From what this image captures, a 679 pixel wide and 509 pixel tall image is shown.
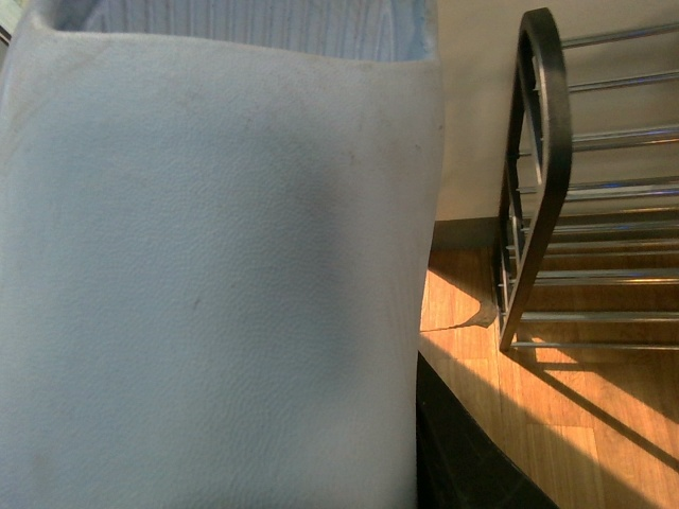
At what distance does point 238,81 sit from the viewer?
0.064 meters

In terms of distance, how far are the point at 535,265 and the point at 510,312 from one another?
14.9 centimetres

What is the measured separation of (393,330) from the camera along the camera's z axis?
0.071 m

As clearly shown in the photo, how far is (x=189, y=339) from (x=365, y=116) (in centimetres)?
4.3

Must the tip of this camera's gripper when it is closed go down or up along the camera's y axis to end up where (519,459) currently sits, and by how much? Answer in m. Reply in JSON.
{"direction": "down", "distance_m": 0.267}

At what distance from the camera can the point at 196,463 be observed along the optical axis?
0.061 m

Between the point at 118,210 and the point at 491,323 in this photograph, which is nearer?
the point at 118,210

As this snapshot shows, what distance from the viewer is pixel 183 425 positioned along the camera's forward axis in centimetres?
6.1

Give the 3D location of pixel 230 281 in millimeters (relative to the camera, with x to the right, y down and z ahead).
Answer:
(-16, 3, 62)

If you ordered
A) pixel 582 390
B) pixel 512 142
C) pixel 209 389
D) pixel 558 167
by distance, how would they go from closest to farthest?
pixel 209 389 < pixel 558 167 < pixel 512 142 < pixel 582 390

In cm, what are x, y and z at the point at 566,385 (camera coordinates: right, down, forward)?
(34.7, 19.1, 64.3)

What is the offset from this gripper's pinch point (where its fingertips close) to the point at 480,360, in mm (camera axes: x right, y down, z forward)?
(219, 140, 582)

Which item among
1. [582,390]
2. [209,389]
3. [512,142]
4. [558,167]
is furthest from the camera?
[582,390]

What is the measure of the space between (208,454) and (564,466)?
68.3 centimetres

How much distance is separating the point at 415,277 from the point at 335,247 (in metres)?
0.017

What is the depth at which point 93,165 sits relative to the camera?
0.063 metres

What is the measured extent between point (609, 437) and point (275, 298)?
0.710 metres

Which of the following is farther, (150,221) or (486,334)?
(486,334)

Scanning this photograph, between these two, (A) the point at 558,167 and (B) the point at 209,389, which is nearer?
(B) the point at 209,389

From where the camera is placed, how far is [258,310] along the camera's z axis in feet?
0.205

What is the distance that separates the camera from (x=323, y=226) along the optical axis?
0.212 feet

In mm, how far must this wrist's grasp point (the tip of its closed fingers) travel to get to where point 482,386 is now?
629

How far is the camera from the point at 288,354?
6.3 centimetres

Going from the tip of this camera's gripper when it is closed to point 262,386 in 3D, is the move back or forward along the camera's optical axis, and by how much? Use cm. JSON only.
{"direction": "back", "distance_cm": 3.9}

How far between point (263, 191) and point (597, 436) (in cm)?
71.2

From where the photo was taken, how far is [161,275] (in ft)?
0.205

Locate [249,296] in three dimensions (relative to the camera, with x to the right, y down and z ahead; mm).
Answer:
(-13, 5, 62)
